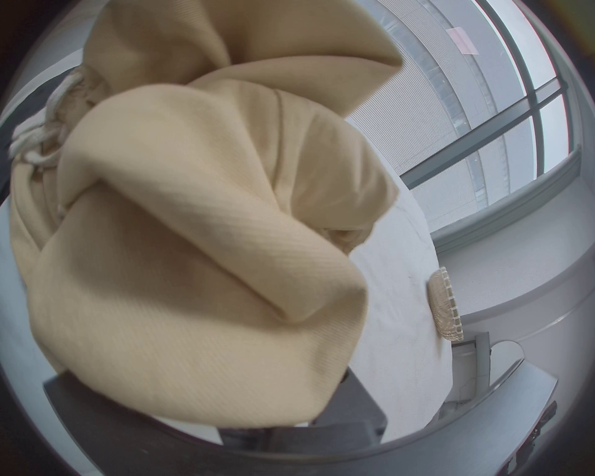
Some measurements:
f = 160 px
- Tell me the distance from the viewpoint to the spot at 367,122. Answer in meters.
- 0.947m
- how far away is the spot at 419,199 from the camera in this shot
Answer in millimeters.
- 1220mm
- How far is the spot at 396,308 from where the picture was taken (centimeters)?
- 25.8cm
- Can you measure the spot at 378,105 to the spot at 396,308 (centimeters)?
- 125.7cm
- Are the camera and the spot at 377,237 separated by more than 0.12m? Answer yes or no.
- yes
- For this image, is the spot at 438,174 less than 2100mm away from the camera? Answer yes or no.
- yes
